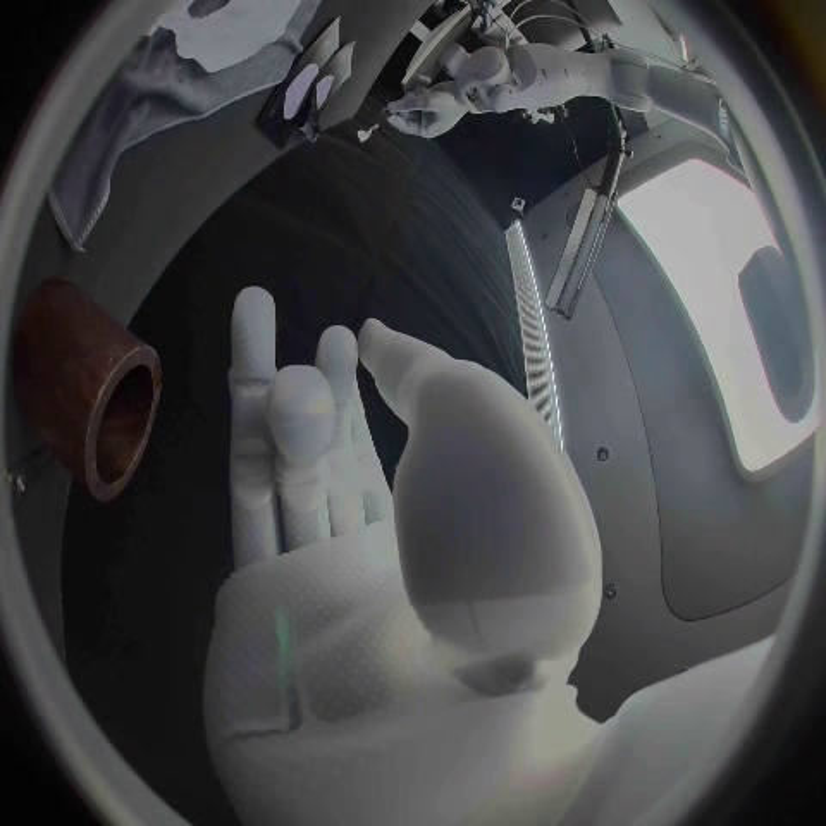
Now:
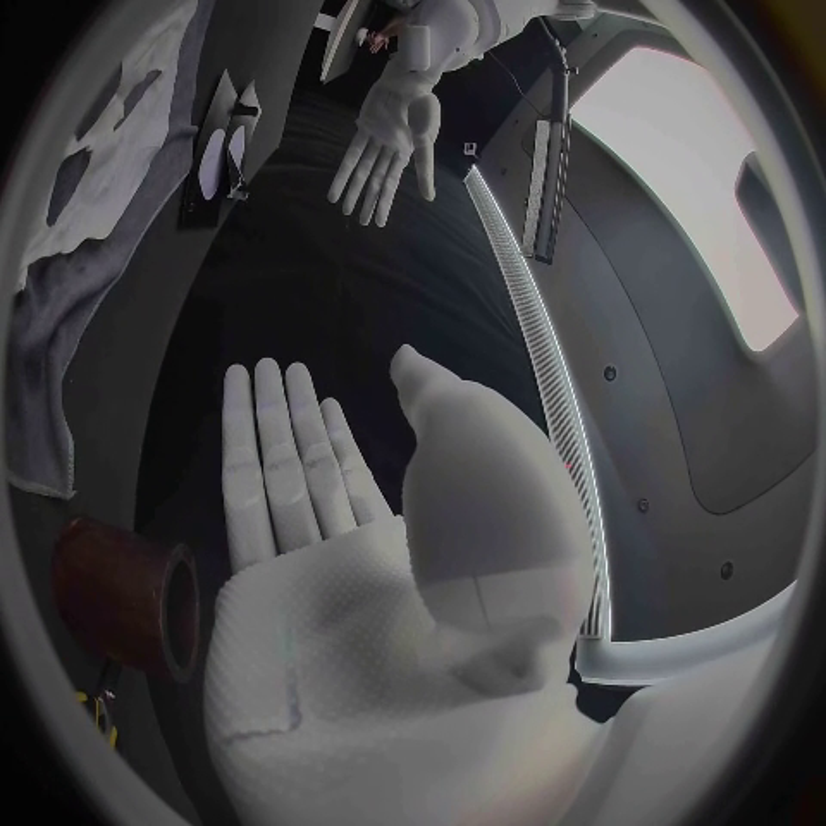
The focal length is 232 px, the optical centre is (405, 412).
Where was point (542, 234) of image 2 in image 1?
[568, 292]
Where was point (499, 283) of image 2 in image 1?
[515, 335]
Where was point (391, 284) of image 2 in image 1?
[416, 291]
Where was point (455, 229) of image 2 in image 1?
[486, 269]
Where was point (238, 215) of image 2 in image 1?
[293, 167]
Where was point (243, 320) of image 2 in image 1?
[271, 259]
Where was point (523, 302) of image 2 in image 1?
[534, 360]
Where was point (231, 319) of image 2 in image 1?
[260, 253]
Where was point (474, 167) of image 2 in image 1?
[517, 223]
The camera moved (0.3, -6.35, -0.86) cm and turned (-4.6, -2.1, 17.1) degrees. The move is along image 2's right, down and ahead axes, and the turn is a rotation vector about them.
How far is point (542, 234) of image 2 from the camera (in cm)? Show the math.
Same point in image 1: (568, 292)
Lens distortion: too large to triangulate
Depth by eye ≈ 49.9 cm
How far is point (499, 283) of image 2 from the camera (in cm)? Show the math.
Same point in image 1: (515, 335)
Lens distortion: too large to triangulate
Depth by eye ≈ 160.9 cm
